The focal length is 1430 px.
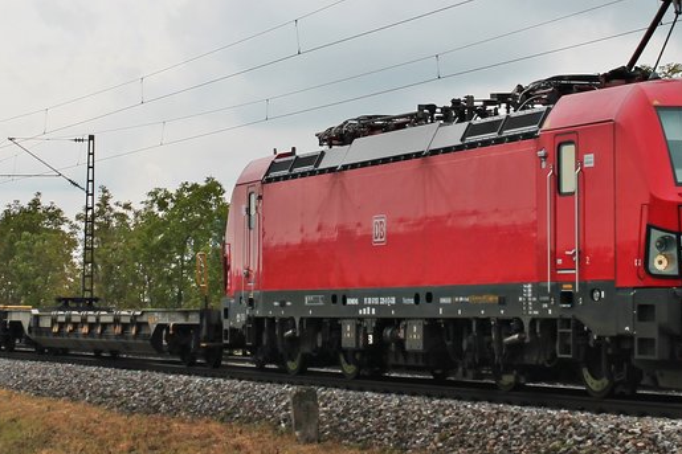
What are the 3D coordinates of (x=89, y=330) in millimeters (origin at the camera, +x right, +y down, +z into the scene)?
(-7282, 2983, 41242)

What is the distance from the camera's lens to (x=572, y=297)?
752 inches

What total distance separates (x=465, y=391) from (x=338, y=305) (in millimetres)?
4830

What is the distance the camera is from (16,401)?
2619 centimetres

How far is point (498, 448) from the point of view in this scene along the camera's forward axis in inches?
639

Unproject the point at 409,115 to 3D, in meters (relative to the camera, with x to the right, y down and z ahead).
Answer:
(1.19, -1.93, 24.66)

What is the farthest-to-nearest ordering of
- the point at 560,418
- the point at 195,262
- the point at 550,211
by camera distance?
the point at 195,262
the point at 550,211
the point at 560,418

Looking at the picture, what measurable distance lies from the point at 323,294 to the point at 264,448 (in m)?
8.14

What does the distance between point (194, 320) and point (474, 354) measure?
45.6 feet

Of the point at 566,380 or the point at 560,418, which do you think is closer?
the point at 560,418

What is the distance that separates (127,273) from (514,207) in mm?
53597

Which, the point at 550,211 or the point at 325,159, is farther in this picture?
the point at 325,159

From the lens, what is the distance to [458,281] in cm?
2193

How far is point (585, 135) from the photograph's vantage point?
19070mm

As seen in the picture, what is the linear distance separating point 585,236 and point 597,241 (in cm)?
31

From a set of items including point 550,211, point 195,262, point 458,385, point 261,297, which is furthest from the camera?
point 195,262

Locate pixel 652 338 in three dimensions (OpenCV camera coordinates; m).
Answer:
(3.77, 1.34, 17.56)

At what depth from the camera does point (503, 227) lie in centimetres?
2079

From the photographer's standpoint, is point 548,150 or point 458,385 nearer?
point 548,150

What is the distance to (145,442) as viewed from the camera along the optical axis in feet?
66.4

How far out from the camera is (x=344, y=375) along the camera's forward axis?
26152 millimetres

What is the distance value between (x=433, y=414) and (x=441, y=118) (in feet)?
21.9

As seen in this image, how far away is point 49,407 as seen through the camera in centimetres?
2481
